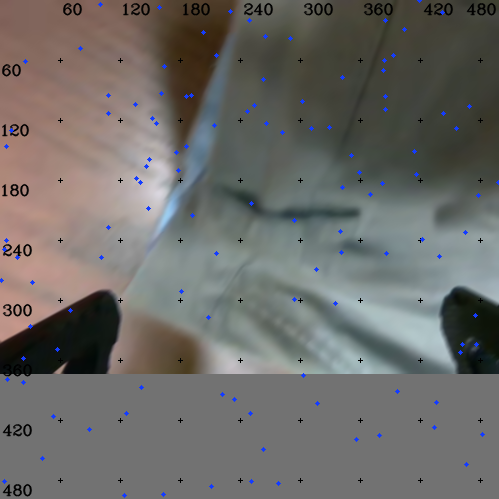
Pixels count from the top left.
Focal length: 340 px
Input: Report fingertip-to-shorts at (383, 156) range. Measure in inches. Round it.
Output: 3 inches
